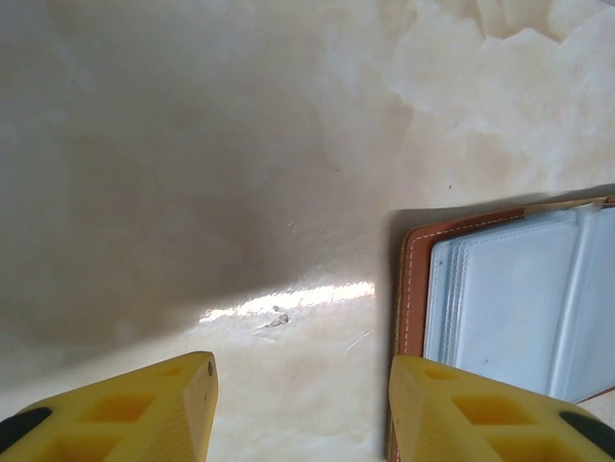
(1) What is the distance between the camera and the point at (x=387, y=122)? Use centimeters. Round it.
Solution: 11 centimeters
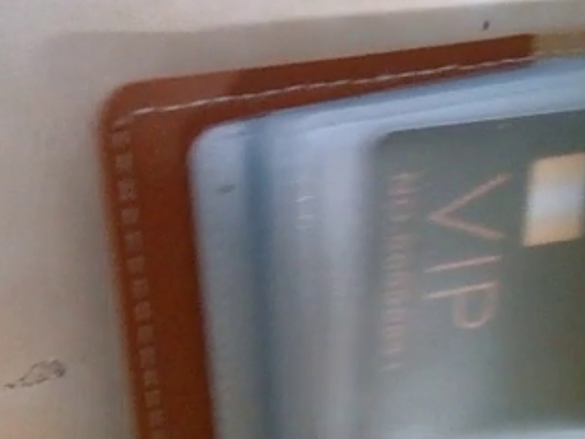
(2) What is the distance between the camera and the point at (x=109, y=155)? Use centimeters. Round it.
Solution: 8 centimeters
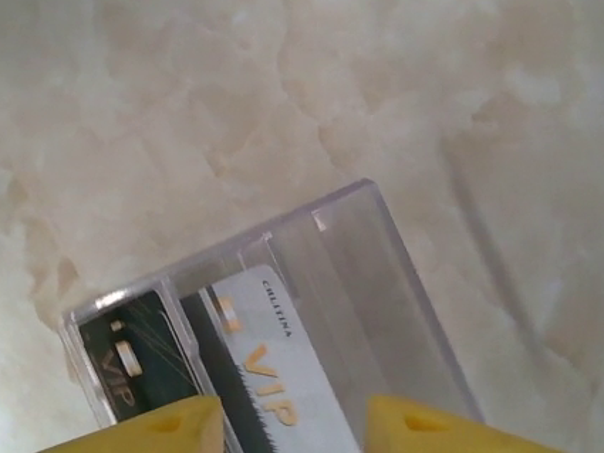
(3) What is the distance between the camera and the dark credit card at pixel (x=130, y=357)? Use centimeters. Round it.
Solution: 18 centimeters
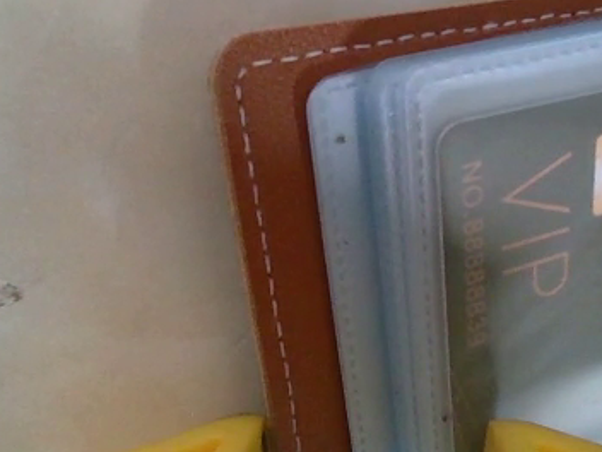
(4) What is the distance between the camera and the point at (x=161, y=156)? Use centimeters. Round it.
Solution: 8 centimeters
